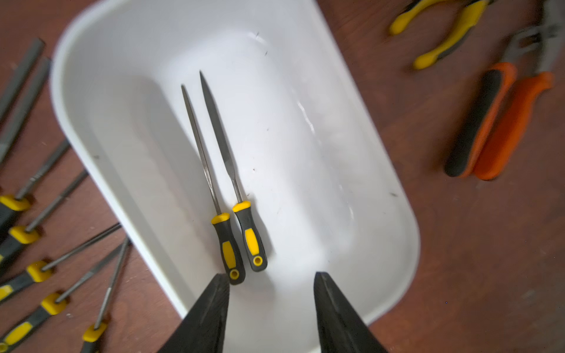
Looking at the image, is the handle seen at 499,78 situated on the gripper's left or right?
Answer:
right
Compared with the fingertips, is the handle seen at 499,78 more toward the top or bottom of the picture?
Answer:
top
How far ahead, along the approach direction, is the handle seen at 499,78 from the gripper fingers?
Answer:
about 137 millimeters
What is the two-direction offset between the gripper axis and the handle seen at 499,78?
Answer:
203 millimeters to the right / 80 millimeters up
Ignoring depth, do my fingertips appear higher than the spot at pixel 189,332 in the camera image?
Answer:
yes
